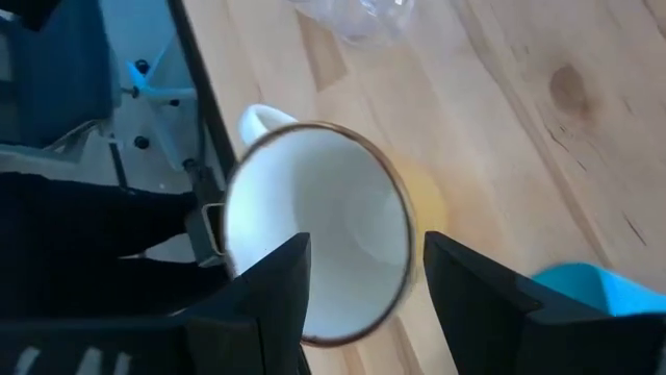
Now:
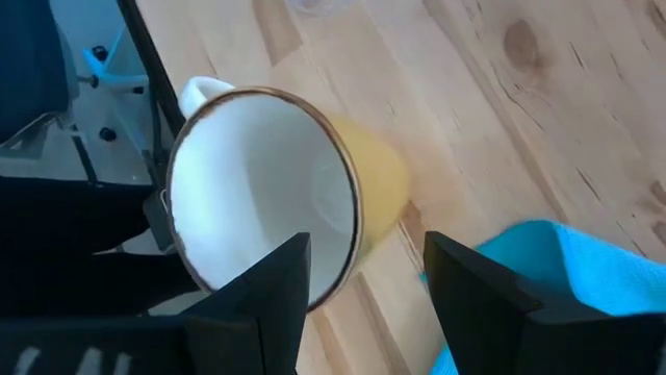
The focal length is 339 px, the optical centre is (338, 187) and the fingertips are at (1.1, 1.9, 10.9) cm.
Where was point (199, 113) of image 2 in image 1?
[261, 141]
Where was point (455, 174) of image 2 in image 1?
[494, 211]
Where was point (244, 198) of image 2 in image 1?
[290, 221]
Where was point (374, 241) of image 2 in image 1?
[417, 277]
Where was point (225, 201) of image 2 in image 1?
[272, 223]
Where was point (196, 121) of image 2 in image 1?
[258, 148]
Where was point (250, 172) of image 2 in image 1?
[297, 197]
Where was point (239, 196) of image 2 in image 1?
[286, 219]
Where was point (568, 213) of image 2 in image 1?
[609, 254]
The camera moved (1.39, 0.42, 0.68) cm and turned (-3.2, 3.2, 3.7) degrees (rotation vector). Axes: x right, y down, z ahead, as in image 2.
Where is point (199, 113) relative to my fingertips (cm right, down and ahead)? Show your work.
Match in image 1: (261, 141)
Lens distortion: small
With the camera's turn undone = (261, 141) rotated by (3.2, -3.2, -3.7) degrees = (237, 127)
Parallax in x = 237 - 199 = 38 px
Pixels from centre = 237 - 338 = -101 px
Depth = (focal length * move right - pixels from centre * move ahead) / parallax = (339 * 1.39 - (-101) * 0.68) / 38 = (471.21 - (-68.68)) / 38 = 539.89 / 38 = 14.2 cm
Right of the camera = (x - centre x) * depth / focal length = (199 - 338) * 14.2 / 339 = -5.8 cm
Down from the camera = (y - centre y) * depth / focal length = (113 - 187) * 14.2 / 339 = -3.1 cm
Offset = (right, down, depth) - fingertips = (-5.8, -3.1, 14.2) - (1.1, 1.9, 10.9) = (-6.9, -5.0, 3.3) cm
If I closed now, would that point be between the fingertips? no
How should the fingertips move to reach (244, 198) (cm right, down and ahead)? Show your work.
Match in image 1: (290, 221)
Lens distortion: small
With the camera's turn undone = (290, 221) rotated by (3.2, -3.2, -3.7) degrees = (272, 206)
Parallax in x = 272 - 244 = 28 px
Pixels from centre = 272 - 338 = -66 px
Depth = (focal length * move right - pixels from centre * move ahead) / parallax = (339 * 1.39 - (-66) * 0.68) / 28 = (471.21 - (-44.88)) / 28 = 516.09 / 28 = 18.4 cm
Right of the camera = (x - centre x) * depth / focal length = (244 - 338) * 18.4 / 339 = -5.1 cm
Down from the camera = (y - centre y) * depth / focal length = (198 - 187) * 18.4 / 339 = 0.6 cm
Offset = (right, down, depth) - fingertips = (-5.1, 0.6, 18.4) - (1.1, 1.9, 10.9) = (-6.2, -1.3, 7.5) cm
If I closed now, would that point be between the fingertips? no
